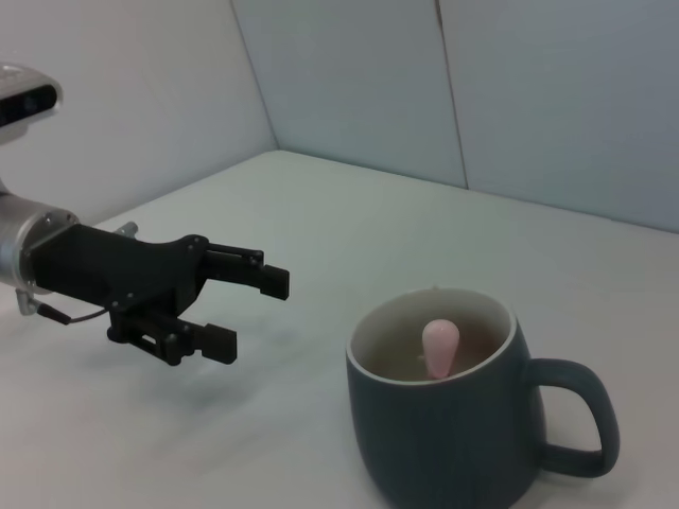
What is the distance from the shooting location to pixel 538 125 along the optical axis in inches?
21.86

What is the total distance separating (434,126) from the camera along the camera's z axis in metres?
0.671

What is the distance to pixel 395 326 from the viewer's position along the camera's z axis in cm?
33.8

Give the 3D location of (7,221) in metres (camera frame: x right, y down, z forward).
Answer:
(-0.214, -0.022, 0.410)

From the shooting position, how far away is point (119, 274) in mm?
387

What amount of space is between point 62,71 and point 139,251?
0.513 m

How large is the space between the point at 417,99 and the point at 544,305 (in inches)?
11.95

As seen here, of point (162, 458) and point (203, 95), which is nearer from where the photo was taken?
point (162, 458)

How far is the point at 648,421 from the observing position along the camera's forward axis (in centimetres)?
33.9

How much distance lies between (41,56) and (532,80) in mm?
588

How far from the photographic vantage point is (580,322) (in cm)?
42.6

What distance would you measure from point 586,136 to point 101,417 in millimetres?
428

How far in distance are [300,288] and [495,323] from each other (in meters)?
0.271

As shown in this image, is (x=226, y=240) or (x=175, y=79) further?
(x=175, y=79)

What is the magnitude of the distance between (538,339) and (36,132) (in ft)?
2.204

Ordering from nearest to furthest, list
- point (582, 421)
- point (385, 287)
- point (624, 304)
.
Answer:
1. point (582, 421)
2. point (624, 304)
3. point (385, 287)

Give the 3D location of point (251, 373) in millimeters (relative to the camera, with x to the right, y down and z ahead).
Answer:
(-69, 86, 468)

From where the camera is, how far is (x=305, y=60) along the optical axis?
0.819m

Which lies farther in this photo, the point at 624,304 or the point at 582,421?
the point at 624,304

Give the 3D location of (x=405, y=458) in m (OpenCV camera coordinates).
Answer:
(0.027, 0.093, 0.297)

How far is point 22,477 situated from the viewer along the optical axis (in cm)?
42.2

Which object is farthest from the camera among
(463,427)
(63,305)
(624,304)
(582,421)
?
(63,305)

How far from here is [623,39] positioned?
1.504 feet
